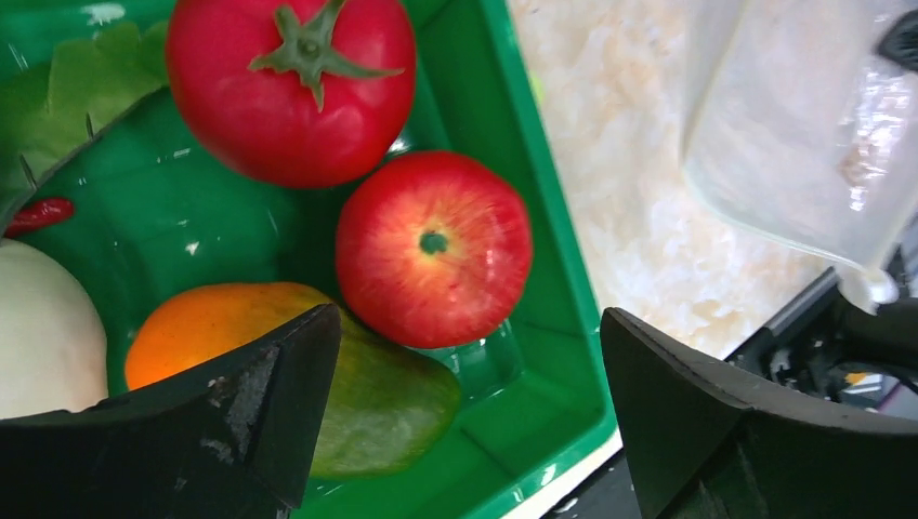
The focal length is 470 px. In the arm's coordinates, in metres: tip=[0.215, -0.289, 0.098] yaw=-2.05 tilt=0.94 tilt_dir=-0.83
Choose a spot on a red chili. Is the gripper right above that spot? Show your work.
Red chili: at (49, 211)
Going straight down, the gripper lands at: (455, 316)
Gap right in the picture ≈ -0.125 m
Gap up in the picture ≈ 0.035 m
Picture right, in the arm's axes = (cos(yaw), sin(yaw)) = (cos(-2.05), sin(-2.05)) = (-0.461, -0.887)
Picture up, in the arm's axes = (-sin(yaw), cos(yaw)) = (0.887, -0.461)
Move = gap right · picture right + gap up · picture up = -0.125 · (-0.461, -0.887) + 0.035 · (0.887, -0.461) = (0.089, 0.095) m
New position = tip + move = (0.215, -0.289) + (0.089, 0.095) = (0.304, -0.194) m
Length of the move = √(0.089² + 0.095²) = 0.130 m
Lined up (within 0.02 m)? 0.130 ≥ 0.02, so no
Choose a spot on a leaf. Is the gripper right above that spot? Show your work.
Leaf: at (68, 97)
Going straight down, the gripper lands at: (455, 316)
Gap right in the picture ≈ -0.116 m
Gap up in the picture ≈ 0.072 m
Picture right, in the arm's axes = (cos(yaw), sin(yaw)) = (cos(-2.05), sin(-2.05)) = (-0.461, -0.887)
Picture up, in the arm's axes = (-sin(yaw), cos(yaw)) = (0.887, -0.461)
Move = gap right · picture right + gap up · picture up = -0.116 · (-0.461, -0.887) + 0.072 · (0.887, -0.461) = (0.117, 0.070) m
New position = tip + move = (0.215, -0.289) + (0.117, 0.070) = (0.332, -0.219) m
Length of the move = √(0.117² + 0.070²) = 0.136 m
Lined up (within 0.02 m)? 0.136 ≥ 0.02, so no
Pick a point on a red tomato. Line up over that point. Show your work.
Red tomato: at (269, 60)
Going straight down, the gripper lands at: (455, 316)
Gap right in the picture ≈ -0.058 m
Gap up in the picture ≈ 0.077 m
Picture right, in the arm's axes = (cos(yaw), sin(yaw)) = (cos(-2.05), sin(-2.05)) = (-0.461, -0.887)
Picture up, in the arm's axes = (-sin(yaw), cos(yaw)) = (0.887, -0.461)
Move = gap right · picture right + gap up · picture up = -0.058 · (-0.461, -0.887) + 0.077 · (0.887, -0.461) = (0.095, 0.016) m
New position = tip + move = (0.215, -0.289) + (0.095, 0.016) = (0.310, -0.273) m
Length of the move = √(0.095² + 0.016²) = 0.096 m
Lined up to begin with (within 0.02 m)? 0.096 ≥ 0.02, so no
